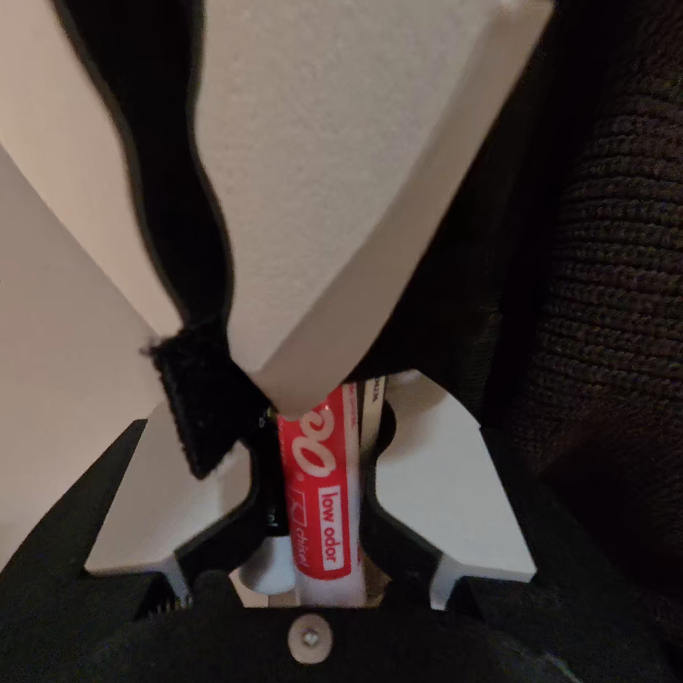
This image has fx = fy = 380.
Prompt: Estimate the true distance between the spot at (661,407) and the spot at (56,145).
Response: 0.167 meters

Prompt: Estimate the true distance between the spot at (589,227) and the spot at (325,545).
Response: 0.130 meters

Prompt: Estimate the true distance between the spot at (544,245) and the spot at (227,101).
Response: 0.157 meters

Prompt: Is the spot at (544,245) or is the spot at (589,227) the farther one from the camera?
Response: The spot at (544,245)

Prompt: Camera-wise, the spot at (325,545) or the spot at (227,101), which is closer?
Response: The spot at (227,101)

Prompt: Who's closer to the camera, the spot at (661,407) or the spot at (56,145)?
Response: The spot at (56,145)

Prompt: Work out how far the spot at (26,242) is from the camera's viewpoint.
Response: 0.115 meters

